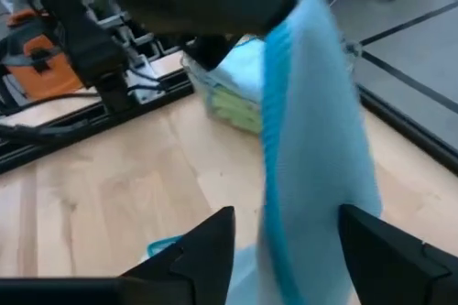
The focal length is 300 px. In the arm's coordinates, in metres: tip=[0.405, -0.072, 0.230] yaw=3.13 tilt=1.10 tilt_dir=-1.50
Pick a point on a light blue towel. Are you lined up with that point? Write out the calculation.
Light blue towel: pixel (289, 292)
Where the gripper would land if it went straight down: (287, 218)
Error right in the image ≈ -0.002 m
Error up in the image ≈ -0.018 m
Image right, in the arm's axes = (cos(yaw), sin(yaw)) = (cos(3.13), sin(3.13)) = (-1.000, 0.012)
Image up, in the arm's axes = (-sin(yaw), cos(yaw)) = (-0.012, -1.000)
Move = error right · image right + error up · image up = -0.002 · (-1.000, 0.012) + (-0.018) · (-0.012, -1.000) = (0.002, 0.018) m
Target = tip + move = (0.405, -0.072) + (0.002, 0.018) = (0.407, -0.054) m
Length of the move = √(0.002² + 0.018²) = 0.018 m
Lined up (within 0.02 m)? 0.018 < 0.02, so yes
